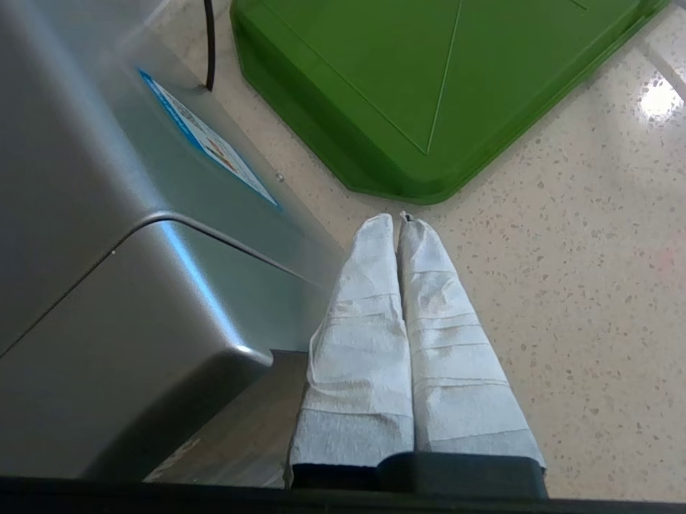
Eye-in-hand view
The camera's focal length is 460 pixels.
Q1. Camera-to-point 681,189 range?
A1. Approx. 11.5 in

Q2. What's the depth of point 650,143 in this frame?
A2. Approx. 11.8 in

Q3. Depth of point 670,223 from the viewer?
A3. Approx. 11.4 in

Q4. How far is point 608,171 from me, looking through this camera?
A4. Approx. 11.8 in

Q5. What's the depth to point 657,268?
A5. Approx. 11.3 in

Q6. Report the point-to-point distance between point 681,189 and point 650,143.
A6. Approx. 1.4 in

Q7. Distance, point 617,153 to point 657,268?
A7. Approx. 3.1 in

